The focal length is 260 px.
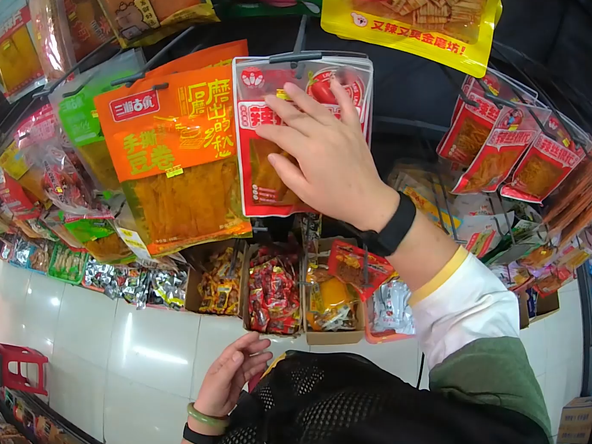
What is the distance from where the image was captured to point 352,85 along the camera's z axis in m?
0.255

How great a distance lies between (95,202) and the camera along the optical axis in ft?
1.357

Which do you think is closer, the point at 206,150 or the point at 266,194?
the point at 206,150

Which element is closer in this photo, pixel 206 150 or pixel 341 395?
pixel 341 395

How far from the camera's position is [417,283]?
25.6 centimetres

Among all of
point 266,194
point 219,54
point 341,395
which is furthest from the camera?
point 266,194

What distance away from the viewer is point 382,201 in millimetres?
242

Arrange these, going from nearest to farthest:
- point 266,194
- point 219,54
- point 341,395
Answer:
point 341,395 < point 219,54 < point 266,194

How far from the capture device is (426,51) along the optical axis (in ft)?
0.640

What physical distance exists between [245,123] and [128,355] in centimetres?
529.6

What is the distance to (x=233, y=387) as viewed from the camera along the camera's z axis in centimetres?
35.0

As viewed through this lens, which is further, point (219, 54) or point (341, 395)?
point (219, 54)

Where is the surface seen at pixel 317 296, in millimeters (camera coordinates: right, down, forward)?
(95, 324, 1120)

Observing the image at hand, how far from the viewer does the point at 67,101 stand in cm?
23.8

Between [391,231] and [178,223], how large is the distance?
0.278 metres

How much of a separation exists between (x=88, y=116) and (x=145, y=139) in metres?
0.128

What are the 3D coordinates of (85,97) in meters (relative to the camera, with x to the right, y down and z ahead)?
(-0.285, -0.176, 0.244)

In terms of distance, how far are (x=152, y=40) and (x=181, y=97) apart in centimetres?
14.7

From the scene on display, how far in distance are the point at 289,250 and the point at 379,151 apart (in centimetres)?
60.6

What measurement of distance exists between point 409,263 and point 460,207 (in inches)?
16.27

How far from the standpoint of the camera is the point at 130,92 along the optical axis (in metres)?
0.228

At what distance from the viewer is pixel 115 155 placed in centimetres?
26.0

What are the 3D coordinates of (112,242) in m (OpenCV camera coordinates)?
(-0.526, 0.055, 0.624)
